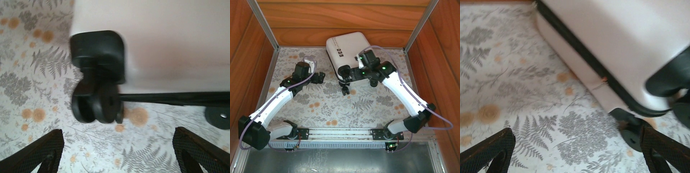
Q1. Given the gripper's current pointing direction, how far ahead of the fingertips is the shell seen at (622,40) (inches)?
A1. 5 inches.

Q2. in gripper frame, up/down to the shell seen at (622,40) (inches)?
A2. 2 inches up.

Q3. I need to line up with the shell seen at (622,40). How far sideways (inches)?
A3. 2 inches to the right.

